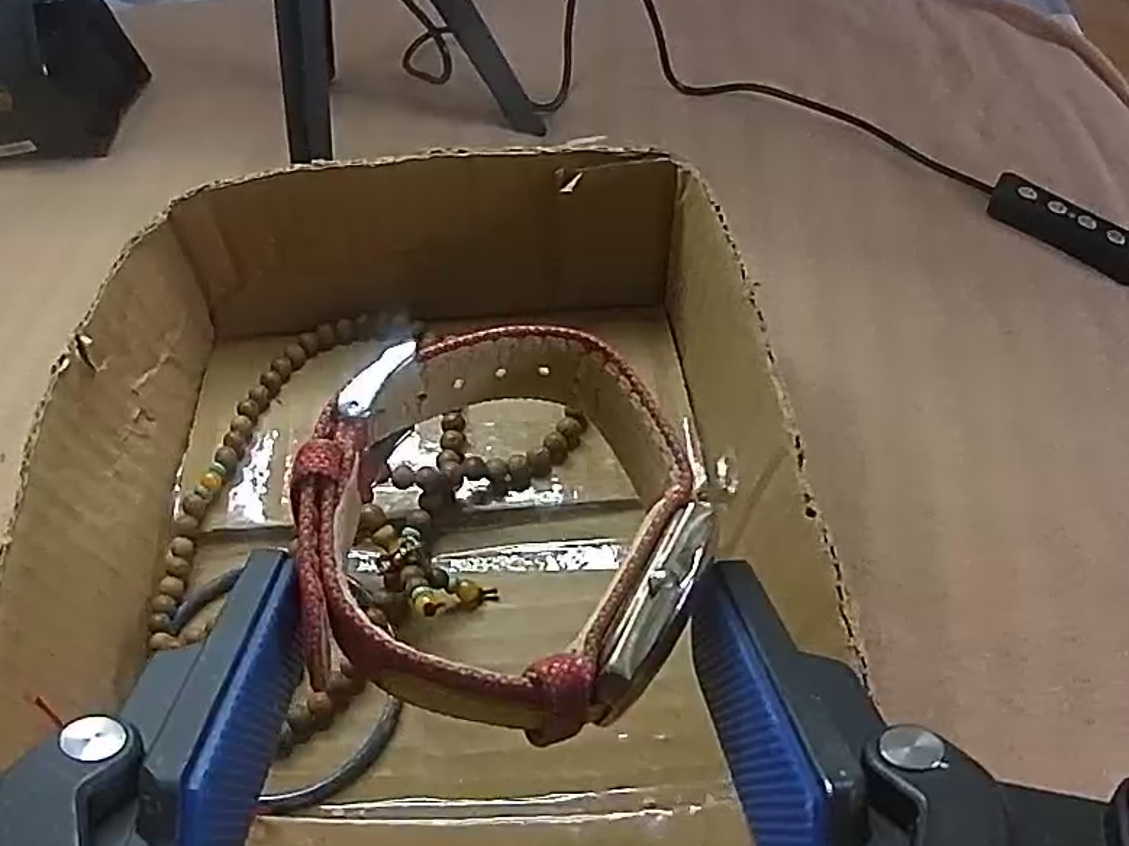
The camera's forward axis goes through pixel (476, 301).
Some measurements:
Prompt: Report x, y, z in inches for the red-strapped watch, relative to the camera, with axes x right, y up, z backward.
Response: (-0.4, -0.3, -5.0)

